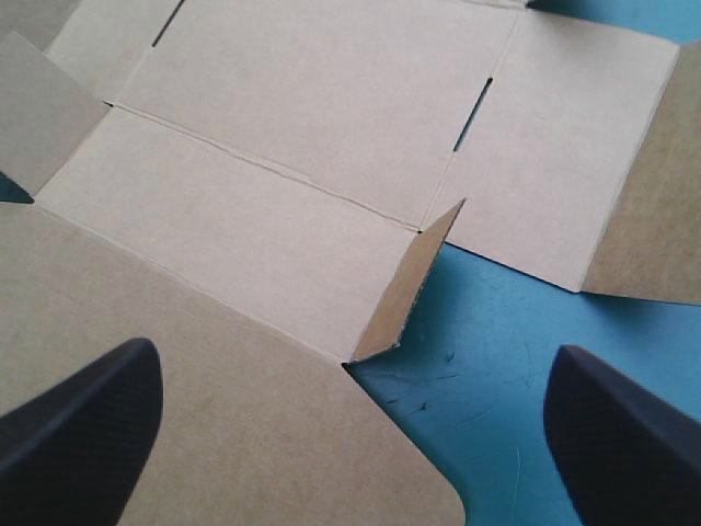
Q: In this image, which is closer: the spot at [19, 293] or the spot at [261, 413]?
A: spot at [261, 413]
Q: Find the distance between the box located at [285, 130] and the camera. (Unit: millimeters) Digits only.
A: 402
Q: Which of the spot at [458, 95] and the spot at [114, 442] is at the greater distance from the camera?
A: spot at [458, 95]
Q: The spot at [23, 353] — depth, in millimeters? Digits only.
A: 392
